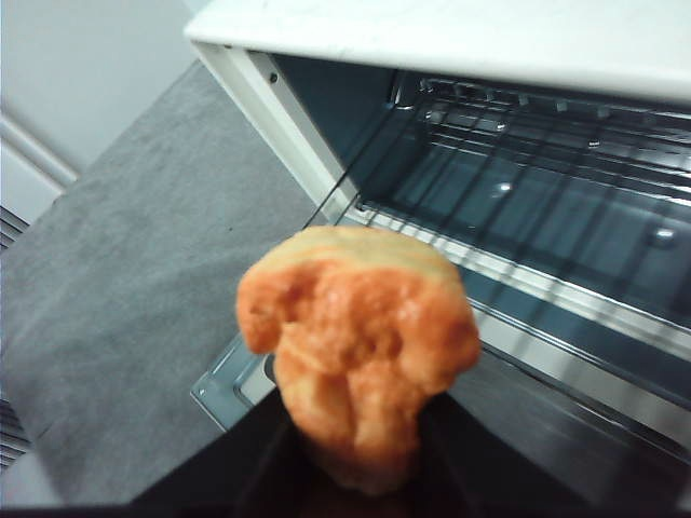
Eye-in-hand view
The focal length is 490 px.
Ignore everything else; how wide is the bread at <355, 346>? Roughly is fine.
About 4 centimetres.
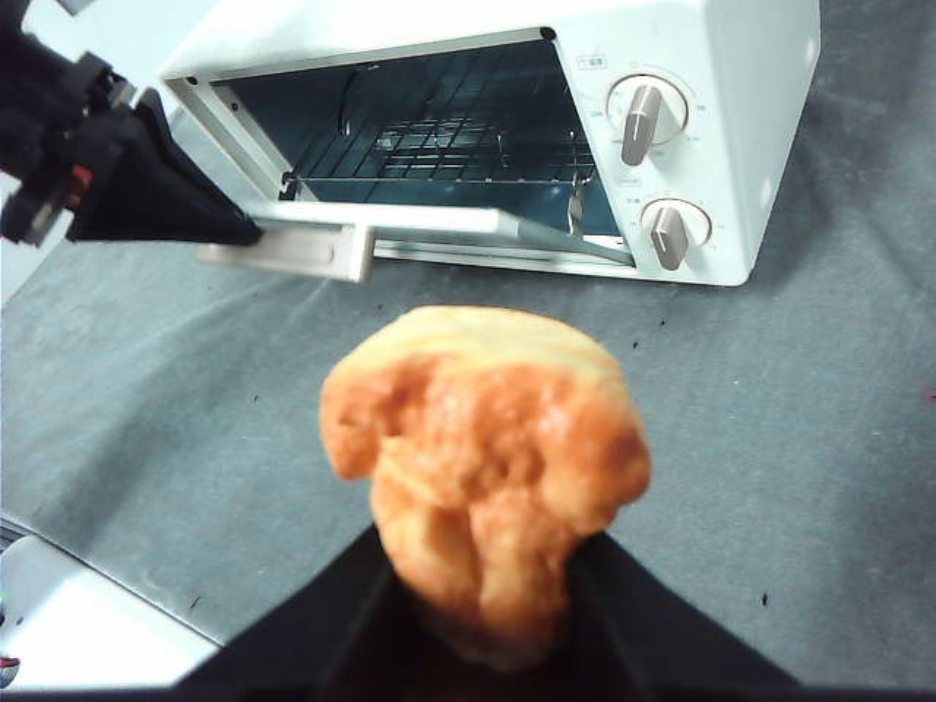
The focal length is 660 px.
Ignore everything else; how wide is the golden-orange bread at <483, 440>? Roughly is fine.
About 4 centimetres.
